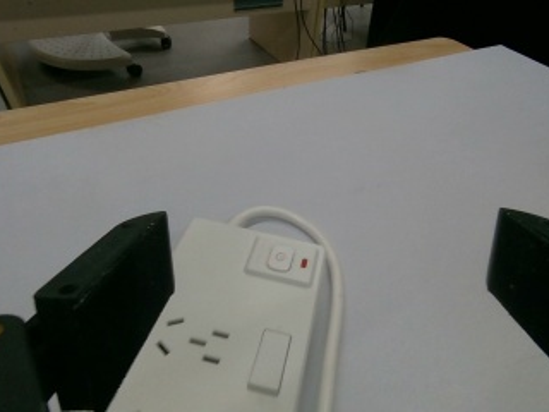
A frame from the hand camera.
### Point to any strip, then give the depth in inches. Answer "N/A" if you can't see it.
(218, 335), 7.0 inches

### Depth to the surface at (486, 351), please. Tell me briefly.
Roughly 8.0 inches from the viewpoint.

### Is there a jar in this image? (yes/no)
No.

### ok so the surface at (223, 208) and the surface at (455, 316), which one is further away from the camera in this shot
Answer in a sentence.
The surface at (223, 208) lies farther out.

